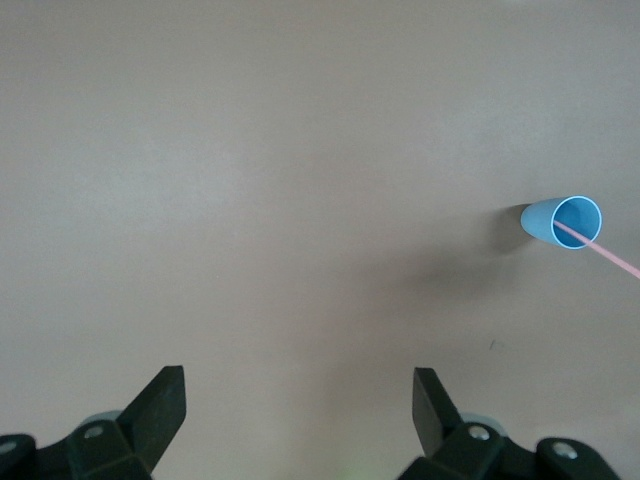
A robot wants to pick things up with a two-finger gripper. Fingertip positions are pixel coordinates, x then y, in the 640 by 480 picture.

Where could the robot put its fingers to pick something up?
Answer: [[541, 248], [550, 190]]

